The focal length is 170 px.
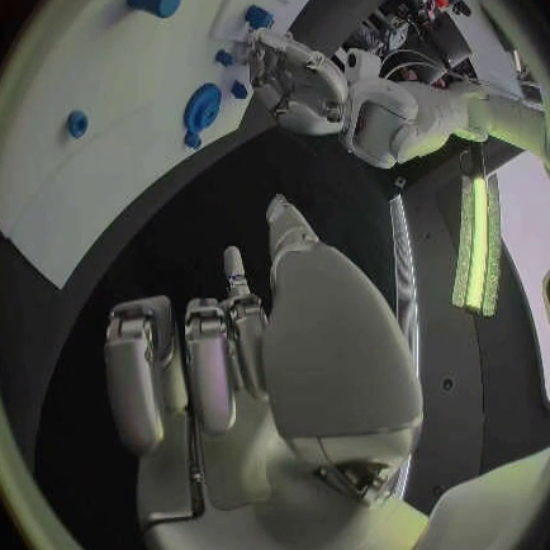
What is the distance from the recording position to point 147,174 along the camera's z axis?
180mm

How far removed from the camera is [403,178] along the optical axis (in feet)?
5.870

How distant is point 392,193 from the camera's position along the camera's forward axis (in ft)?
6.267

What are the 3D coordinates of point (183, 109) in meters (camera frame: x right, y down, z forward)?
(-0.116, -0.166, 0.159)

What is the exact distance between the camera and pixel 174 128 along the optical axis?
17.0 cm

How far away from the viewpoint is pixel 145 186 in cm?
19.0

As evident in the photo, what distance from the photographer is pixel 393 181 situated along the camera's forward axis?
1.854 m

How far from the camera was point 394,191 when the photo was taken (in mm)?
1895

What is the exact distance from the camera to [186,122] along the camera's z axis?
176 millimetres

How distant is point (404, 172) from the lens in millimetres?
1761

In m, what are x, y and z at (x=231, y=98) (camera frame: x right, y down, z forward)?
(-0.076, -0.242, 0.228)
